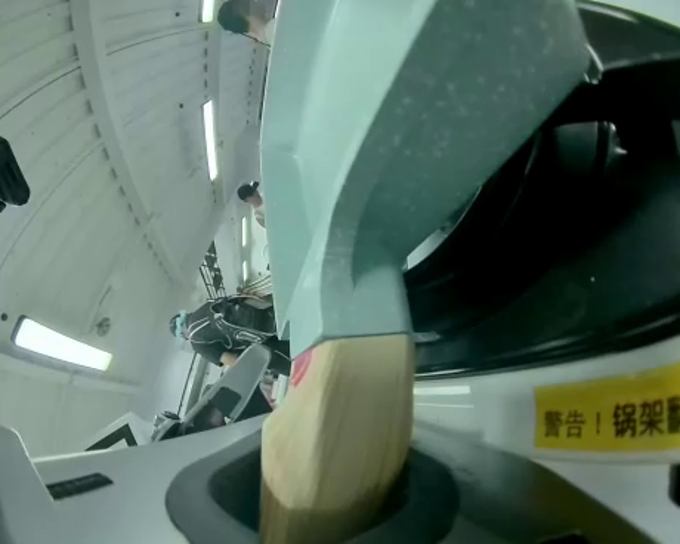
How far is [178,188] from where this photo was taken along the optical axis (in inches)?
119.87

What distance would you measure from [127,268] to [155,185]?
1.219 m

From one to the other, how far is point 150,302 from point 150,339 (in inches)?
28.87

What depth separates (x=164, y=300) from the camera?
337.3cm

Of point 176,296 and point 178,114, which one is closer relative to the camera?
point 178,114

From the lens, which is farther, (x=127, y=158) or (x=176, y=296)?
(x=176, y=296)

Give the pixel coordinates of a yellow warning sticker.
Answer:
(660, 407)

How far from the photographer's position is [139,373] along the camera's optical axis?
2.675 meters

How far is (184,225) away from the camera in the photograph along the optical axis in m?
3.576

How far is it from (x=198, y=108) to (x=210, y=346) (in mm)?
3796

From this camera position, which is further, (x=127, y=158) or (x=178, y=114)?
(x=178, y=114)

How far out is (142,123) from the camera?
1.775 meters

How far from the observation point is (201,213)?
165.90 inches

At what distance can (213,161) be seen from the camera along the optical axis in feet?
10.123

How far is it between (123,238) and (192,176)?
186.8 cm

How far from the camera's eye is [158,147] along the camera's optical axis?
7.341 feet

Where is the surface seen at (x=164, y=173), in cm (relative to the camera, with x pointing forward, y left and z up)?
(257.1, 248.8, 151.2)

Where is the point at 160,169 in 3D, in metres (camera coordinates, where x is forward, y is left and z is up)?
(2.426, 2.444, 1.516)
